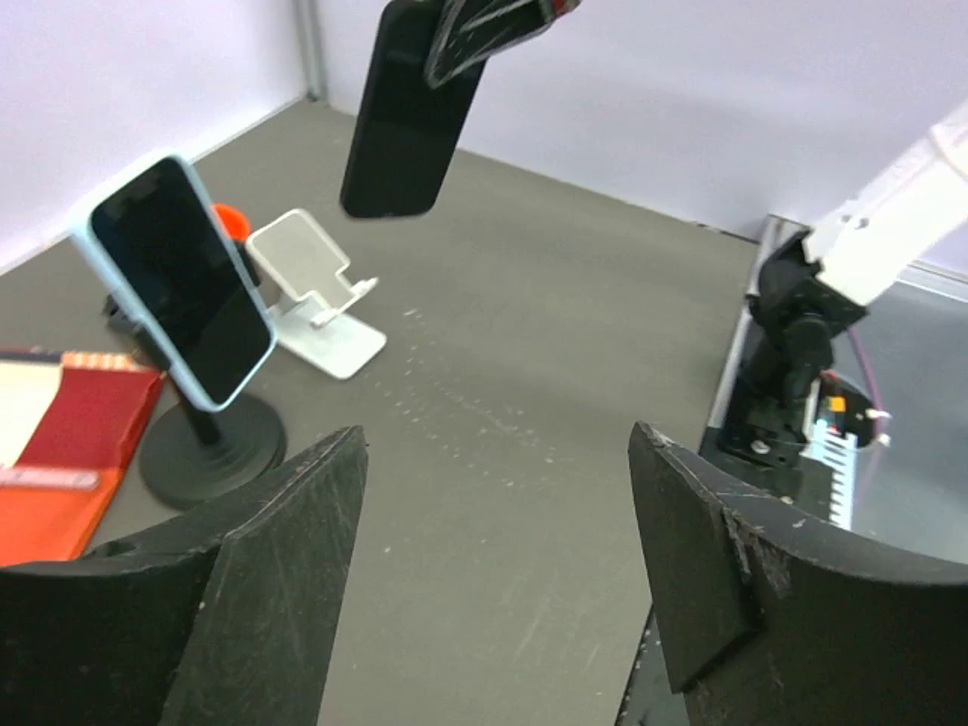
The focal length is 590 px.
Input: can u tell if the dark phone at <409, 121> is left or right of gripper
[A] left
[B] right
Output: A
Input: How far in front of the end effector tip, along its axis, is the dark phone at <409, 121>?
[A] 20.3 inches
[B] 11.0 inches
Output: B
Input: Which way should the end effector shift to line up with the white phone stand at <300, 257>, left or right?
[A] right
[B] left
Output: B
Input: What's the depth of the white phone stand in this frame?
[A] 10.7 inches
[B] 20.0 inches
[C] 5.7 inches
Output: B
